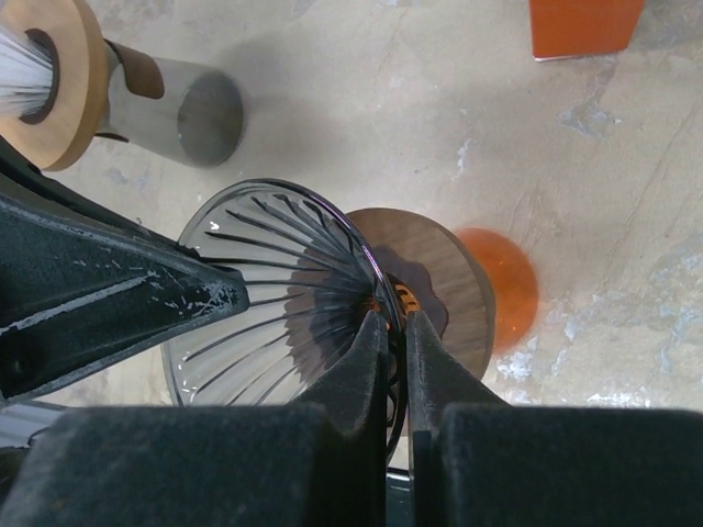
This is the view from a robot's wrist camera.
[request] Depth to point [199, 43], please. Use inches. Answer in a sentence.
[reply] Point [199, 43] appears at a camera distance of 18.0 inches.
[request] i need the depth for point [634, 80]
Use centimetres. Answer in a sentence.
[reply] The depth of point [634, 80] is 26.8 centimetres.
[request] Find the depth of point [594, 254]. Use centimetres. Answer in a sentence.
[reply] The distance between the lens and point [594, 254] is 28.3 centimetres.
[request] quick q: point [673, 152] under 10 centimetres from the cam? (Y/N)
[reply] N
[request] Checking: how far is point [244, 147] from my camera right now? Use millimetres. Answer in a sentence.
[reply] Point [244, 147] is at a depth of 433 millimetres.
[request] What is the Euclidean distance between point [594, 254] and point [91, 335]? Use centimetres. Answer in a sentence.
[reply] The distance from point [594, 254] to point [91, 335] is 26.6 centimetres.
